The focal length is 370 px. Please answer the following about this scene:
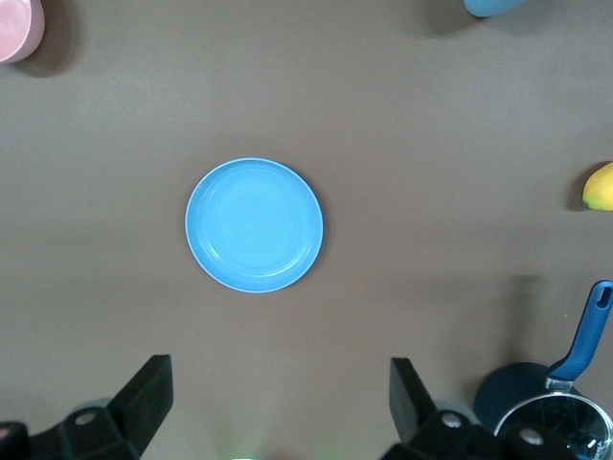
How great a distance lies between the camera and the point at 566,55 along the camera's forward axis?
0.485 m

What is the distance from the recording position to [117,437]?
102mm

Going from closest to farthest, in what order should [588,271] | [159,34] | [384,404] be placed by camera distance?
1. [159,34]
2. [588,271]
3. [384,404]

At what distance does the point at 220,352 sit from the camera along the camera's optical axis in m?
0.609

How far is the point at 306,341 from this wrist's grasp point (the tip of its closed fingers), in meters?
0.449

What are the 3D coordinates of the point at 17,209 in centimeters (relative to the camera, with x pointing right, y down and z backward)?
(-44.9, -3.4, -56.5)

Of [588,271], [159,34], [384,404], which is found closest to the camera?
[159,34]

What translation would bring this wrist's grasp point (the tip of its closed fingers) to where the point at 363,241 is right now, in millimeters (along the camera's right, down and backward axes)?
(92, -46, -391)

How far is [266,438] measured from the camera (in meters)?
0.646

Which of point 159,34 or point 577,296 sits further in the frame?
point 577,296

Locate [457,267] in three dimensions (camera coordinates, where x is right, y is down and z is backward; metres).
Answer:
(0.224, 0.055, -0.558)

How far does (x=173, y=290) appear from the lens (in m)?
0.587

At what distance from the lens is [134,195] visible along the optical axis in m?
0.553

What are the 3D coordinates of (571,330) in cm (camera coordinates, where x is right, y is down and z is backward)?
(41.1, 15.5, -57.5)

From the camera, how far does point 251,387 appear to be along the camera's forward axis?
2.041 ft

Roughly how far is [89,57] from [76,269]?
31.9 centimetres

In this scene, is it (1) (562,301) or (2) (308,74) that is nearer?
(2) (308,74)

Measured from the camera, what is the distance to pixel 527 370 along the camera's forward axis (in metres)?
0.570

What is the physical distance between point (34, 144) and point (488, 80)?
65.3cm

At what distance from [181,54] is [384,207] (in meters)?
0.355

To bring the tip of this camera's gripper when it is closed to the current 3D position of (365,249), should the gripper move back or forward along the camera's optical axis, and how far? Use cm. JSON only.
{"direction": "forward", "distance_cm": 39.4}

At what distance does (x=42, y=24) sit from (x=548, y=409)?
0.861 meters

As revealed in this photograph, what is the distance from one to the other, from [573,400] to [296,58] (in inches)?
23.68

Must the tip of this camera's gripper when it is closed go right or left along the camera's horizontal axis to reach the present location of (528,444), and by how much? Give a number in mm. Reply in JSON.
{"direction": "right", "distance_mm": 66}

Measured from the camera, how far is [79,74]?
1.692 ft

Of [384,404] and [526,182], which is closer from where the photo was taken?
[526,182]

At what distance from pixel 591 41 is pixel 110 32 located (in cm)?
64.0
